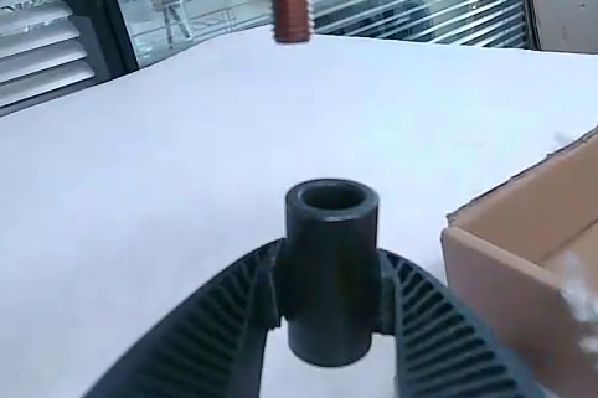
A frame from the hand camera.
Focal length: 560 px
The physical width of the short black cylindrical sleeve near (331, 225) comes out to 2.2 centimetres.
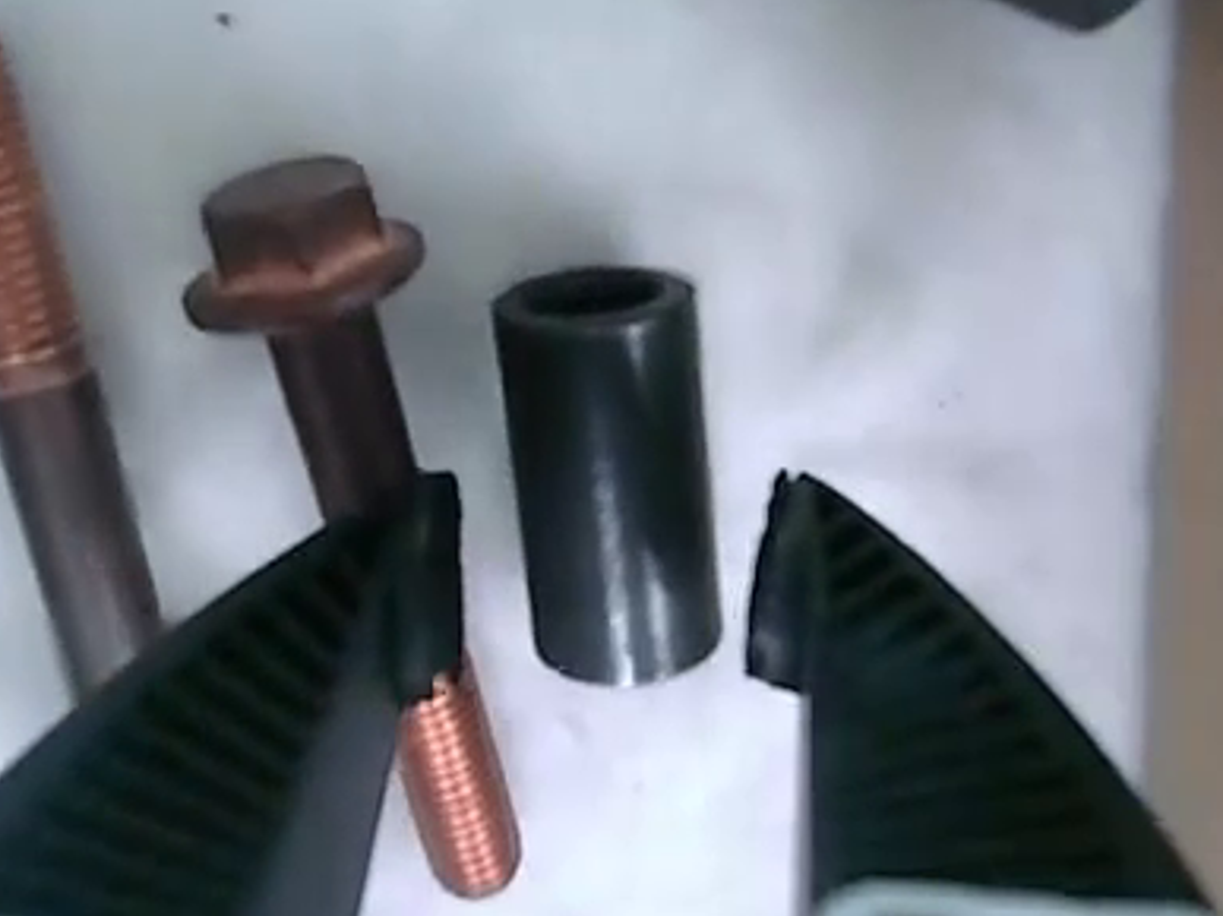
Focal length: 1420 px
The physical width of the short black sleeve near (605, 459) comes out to 1.7 centimetres.
